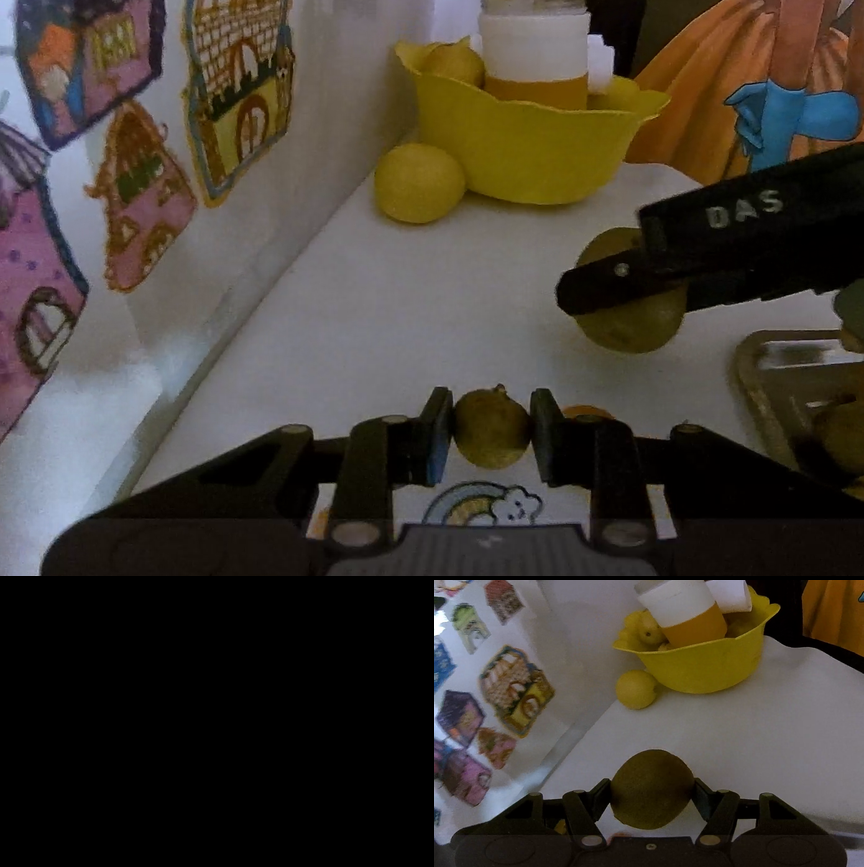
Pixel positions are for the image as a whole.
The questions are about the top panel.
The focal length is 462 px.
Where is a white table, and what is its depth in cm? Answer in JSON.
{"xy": [424, 305], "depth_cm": 25.6}
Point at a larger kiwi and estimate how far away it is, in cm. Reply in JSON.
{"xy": [633, 321], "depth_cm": 18.0}
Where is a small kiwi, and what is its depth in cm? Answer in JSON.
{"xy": [491, 431], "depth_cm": 13.4}
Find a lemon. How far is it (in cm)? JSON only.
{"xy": [418, 182], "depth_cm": 29.0}
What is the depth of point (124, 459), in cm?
13.0
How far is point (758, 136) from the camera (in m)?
0.614
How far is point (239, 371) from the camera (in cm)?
19.5
